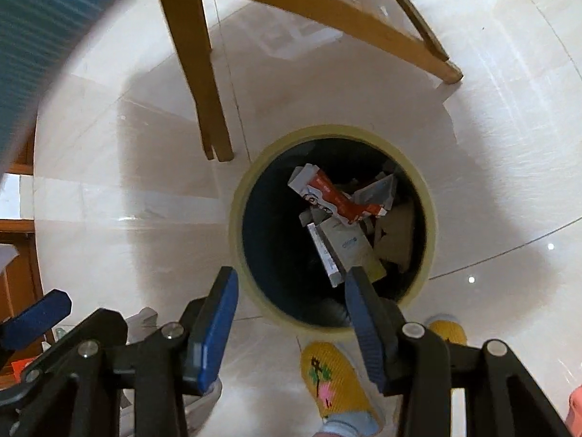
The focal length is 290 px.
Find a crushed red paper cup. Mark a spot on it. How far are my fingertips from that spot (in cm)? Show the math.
Where the fingertips would meet: pixel (294, 278), depth ≈ 12.9 cm
Crushed red paper cup: pixel (307, 181), depth ≈ 38.8 cm
Ahead = object depth − fingertip depth = 38.8 − 12.9 = 25.9 cm
Right of the fingertips ≈ 2.0 cm
Down from the fingertips ≈ -5.7 cm
Total distance = √(ahead² + right² + down²) = √(25.9² + 2.0² + (-5.7)²) = 26.6 cm
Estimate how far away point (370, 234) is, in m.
0.408
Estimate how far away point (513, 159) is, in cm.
42.0
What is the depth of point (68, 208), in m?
1.010
